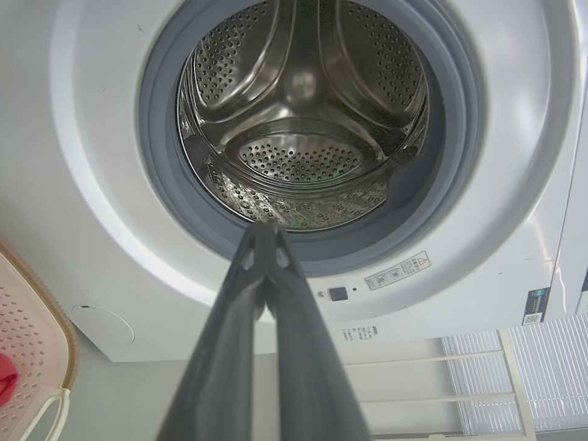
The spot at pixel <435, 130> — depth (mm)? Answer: The camera is 305mm from the spot at pixel <435, 130>.
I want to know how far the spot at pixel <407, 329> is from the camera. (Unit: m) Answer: Its depth is about 0.432m.
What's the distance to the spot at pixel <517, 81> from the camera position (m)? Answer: 0.263m, roughly.
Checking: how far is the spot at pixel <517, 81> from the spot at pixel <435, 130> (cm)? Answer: approx 7.3cm
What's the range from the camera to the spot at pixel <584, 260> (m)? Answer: Around 0.354m.
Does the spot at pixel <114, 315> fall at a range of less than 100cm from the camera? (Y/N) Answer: Y.
